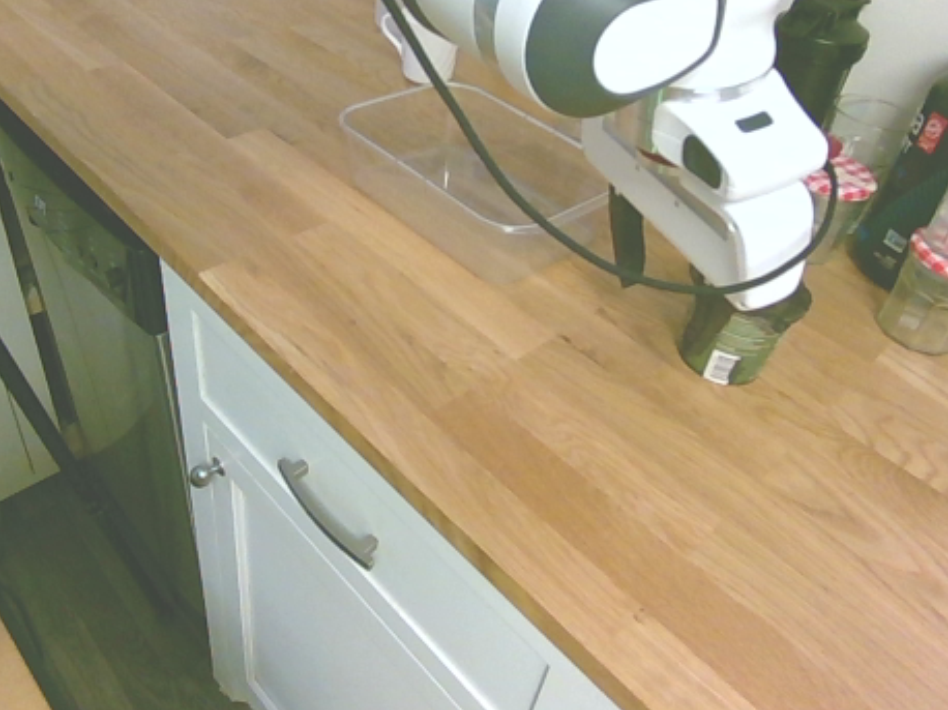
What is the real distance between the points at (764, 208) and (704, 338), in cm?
14.4
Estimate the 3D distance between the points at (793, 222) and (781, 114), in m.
0.060
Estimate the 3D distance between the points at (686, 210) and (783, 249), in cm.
6.8
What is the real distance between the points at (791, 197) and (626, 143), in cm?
13.4
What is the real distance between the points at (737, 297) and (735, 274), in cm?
1.5
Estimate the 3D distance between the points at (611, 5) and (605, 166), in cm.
23.7
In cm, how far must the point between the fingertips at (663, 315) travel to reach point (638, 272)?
4.2
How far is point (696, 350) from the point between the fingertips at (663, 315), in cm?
5.0
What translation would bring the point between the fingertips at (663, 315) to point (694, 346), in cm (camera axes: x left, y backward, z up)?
-0.7, 5.0, -1.9
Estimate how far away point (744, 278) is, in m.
0.460
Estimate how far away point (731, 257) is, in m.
0.471
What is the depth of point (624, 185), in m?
0.566
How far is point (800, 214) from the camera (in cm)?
44.5
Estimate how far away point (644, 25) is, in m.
0.366
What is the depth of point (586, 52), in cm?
36.4
